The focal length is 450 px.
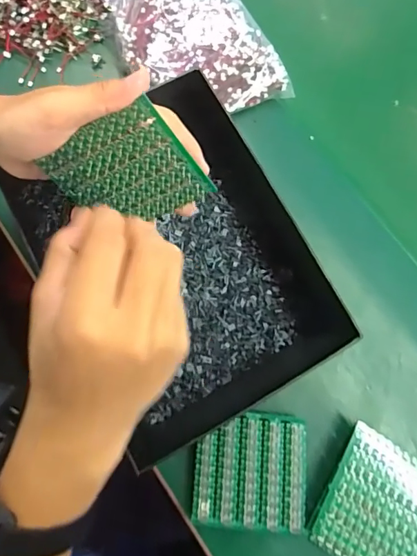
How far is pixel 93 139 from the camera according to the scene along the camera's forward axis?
9.57 inches

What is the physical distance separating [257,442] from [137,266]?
0.829 ft

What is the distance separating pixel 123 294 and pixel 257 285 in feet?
0.66

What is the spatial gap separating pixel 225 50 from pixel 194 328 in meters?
0.25

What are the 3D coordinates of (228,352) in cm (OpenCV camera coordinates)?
(1.0, 5.1, 39.1)

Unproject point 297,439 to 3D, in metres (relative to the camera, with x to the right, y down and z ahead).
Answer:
(0.065, 0.120, 0.429)

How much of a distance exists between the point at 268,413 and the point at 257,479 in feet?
0.16

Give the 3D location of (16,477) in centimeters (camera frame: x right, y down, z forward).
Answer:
(-10.2, 9.7, 24.7)

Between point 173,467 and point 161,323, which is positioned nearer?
point 161,323

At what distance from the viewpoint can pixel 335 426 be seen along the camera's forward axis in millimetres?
450

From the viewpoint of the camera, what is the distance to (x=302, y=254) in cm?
38.3

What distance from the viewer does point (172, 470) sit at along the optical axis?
1.370 ft

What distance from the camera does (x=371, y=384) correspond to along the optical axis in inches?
18.17

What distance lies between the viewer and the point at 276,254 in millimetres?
392

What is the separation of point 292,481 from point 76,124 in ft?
1.10

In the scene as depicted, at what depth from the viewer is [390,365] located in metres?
0.47

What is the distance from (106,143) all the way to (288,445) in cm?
29.7

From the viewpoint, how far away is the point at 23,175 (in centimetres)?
28.2

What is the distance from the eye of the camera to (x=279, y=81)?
1.388 ft

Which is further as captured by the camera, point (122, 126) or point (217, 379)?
point (217, 379)
